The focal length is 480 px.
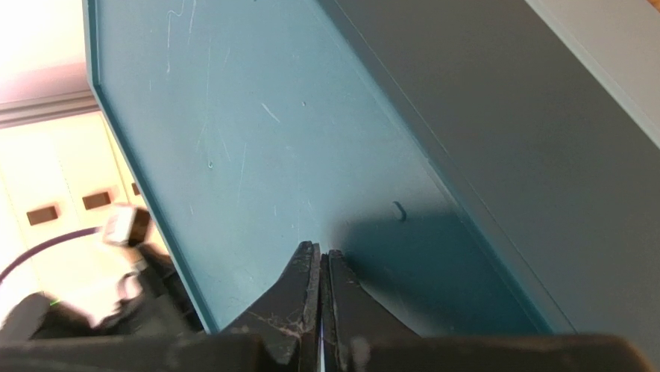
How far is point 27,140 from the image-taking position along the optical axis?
71.2cm

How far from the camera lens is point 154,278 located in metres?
0.412

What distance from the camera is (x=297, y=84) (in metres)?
0.140

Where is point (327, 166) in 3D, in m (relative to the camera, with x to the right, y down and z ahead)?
(-0.001, -0.006, 0.139)

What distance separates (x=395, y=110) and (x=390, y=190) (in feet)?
0.066

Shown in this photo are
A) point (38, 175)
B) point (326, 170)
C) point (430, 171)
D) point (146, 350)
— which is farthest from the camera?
point (38, 175)

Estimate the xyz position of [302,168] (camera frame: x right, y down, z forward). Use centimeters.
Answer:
(-0.8, -0.5, 15.0)

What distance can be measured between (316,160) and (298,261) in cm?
3.3

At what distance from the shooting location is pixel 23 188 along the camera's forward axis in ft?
2.297

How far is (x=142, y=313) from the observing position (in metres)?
0.416

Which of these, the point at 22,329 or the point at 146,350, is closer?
the point at 146,350

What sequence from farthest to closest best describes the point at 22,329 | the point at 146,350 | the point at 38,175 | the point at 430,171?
the point at 38,175
the point at 22,329
the point at 430,171
the point at 146,350

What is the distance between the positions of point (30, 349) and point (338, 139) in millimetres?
104

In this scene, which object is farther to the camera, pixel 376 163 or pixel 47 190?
pixel 47 190

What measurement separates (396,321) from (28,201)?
0.765 m

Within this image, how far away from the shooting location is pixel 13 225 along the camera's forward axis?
0.687m

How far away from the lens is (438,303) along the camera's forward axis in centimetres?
11.5

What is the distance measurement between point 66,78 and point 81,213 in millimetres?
241

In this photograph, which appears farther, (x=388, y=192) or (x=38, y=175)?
(x=38, y=175)

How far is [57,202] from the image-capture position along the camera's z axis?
0.719 meters

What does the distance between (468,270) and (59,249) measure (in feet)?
2.468

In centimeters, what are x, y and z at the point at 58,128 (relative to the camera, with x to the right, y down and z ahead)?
(-41.3, -8.7, 73.4)

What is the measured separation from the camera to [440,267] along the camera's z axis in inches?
4.40
